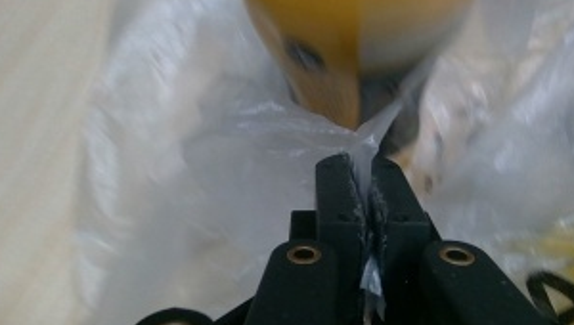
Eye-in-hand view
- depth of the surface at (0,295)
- Its depth is about 208 millimetres.
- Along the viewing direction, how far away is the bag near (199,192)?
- Around 195 millimetres.
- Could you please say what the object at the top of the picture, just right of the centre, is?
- It is a blurry, rounded object coloured yellow-orange and whitish, though I can't tell exactly what it is.
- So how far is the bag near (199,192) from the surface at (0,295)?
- approx 109 millimetres
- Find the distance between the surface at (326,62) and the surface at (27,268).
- Approximately 192 millimetres.
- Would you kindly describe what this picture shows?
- A black gripper is pinching a piece of translucent plastic, with a blurry yellow-orange and white object behind it and a pale surface to the left.
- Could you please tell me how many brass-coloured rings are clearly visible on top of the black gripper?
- There are two brass-coloured rings clearly visible on top of the gripper.
